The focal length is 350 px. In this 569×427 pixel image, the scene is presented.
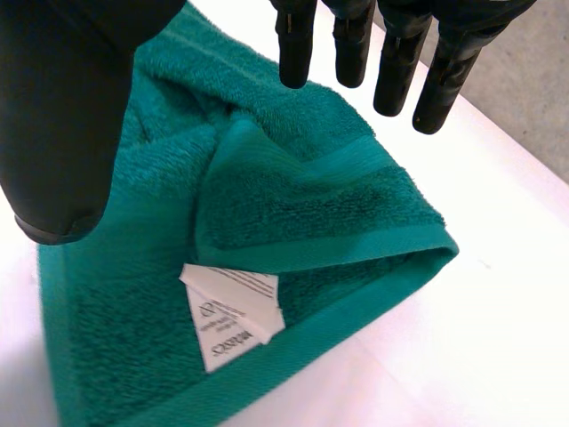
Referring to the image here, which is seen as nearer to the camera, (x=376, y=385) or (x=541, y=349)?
(x=376, y=385)

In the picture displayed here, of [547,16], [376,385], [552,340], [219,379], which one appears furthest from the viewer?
[547,16]

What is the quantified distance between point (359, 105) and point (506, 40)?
13.29 inches

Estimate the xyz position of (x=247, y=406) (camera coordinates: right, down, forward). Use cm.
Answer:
(-1.4, 8.2, 14.6)

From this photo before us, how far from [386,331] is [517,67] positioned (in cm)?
53.4

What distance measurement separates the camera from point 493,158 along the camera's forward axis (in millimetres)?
465

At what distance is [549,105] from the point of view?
529 millimetres

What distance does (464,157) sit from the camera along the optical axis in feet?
1.37

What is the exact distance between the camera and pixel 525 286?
0.30 m

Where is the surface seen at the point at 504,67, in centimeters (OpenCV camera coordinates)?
(34.9, -22.4, 54.2)

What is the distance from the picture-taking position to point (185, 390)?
138 millimetres

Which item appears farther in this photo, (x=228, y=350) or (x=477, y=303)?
(x=477, y=303)

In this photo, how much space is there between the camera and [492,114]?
0.58 m

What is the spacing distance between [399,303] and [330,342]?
66mm

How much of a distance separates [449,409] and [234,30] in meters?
0.36

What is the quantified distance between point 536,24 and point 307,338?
0.59 metres

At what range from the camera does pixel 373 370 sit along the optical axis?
0.18m

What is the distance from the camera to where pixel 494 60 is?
0.55 meters

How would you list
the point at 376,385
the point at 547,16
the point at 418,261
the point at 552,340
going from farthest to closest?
the point at 547,16 > the point at 552,340 > the point at 418,261 > the point at 376,385

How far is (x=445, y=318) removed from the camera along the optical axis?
0.751ft

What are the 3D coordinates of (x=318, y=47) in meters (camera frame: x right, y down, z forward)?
(0.045, -0.196, 0.420)

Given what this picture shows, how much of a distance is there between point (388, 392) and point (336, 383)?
0.101 ft

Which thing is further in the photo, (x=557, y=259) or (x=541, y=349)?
(x=557, y=259)
